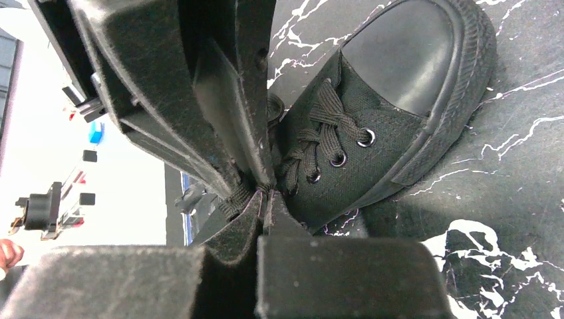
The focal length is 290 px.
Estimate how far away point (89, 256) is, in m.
0.032
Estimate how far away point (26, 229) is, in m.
0.823
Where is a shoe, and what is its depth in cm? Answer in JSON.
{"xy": [370, 126], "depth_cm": 13.3}
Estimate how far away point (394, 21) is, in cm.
13.6
